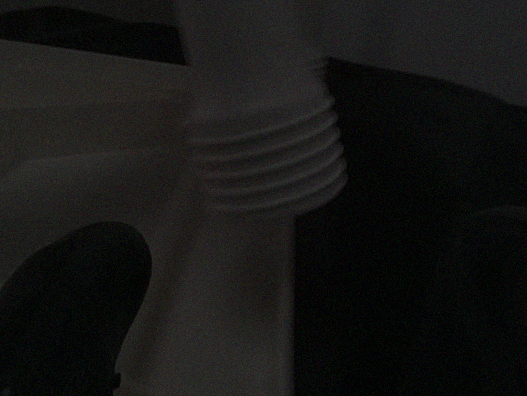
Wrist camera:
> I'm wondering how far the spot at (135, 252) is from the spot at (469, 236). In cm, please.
about 5.9 centimetres
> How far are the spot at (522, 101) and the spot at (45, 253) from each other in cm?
about 53.1 centimetres
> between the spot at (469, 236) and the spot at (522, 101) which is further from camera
the spot at (522, 101)
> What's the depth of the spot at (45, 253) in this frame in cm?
about 8.1 centimetres
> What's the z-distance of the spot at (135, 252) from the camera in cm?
about 9.6 centimetres
